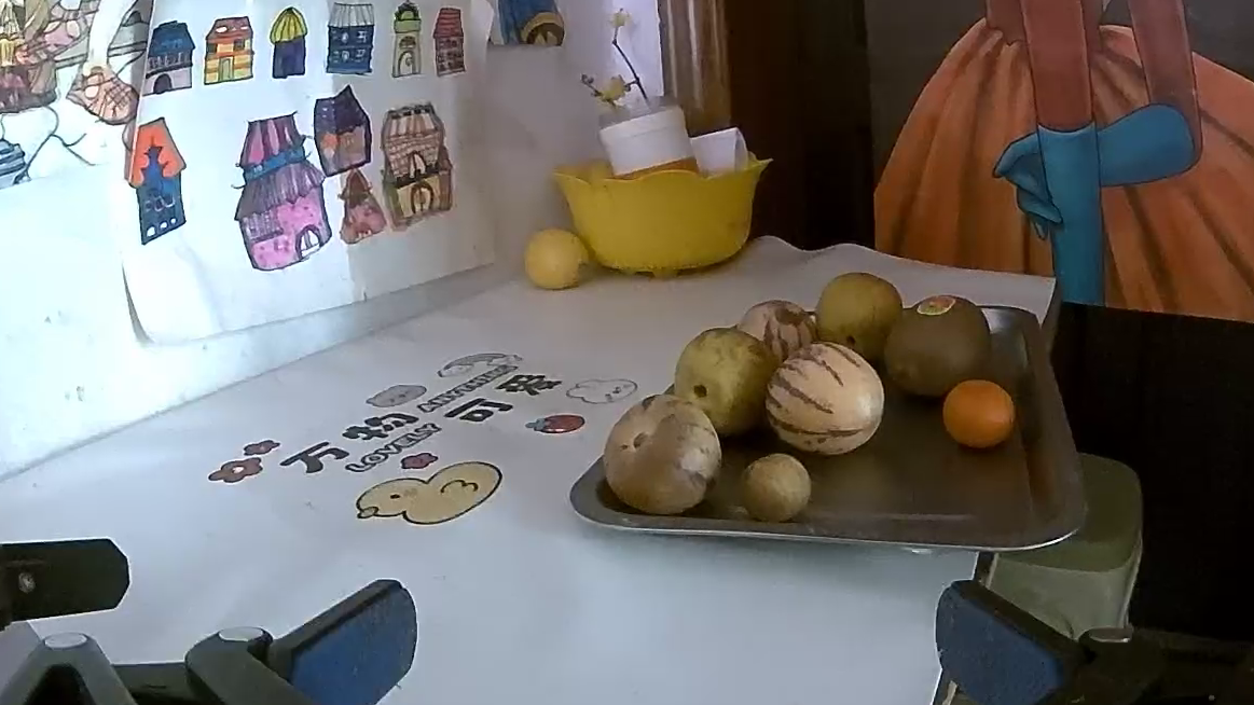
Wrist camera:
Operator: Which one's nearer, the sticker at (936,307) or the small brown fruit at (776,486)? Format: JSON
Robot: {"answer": "small brown fruit"}
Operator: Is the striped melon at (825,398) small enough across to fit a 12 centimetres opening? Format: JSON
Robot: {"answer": true}
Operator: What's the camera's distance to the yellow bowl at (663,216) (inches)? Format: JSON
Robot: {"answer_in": 27.9}
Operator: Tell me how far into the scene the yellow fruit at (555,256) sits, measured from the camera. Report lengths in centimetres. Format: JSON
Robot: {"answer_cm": 71.9}
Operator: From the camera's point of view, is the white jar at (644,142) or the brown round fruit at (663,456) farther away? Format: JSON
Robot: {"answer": "white jar"}
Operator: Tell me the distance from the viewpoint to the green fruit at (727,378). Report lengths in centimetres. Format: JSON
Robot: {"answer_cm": 37.4}
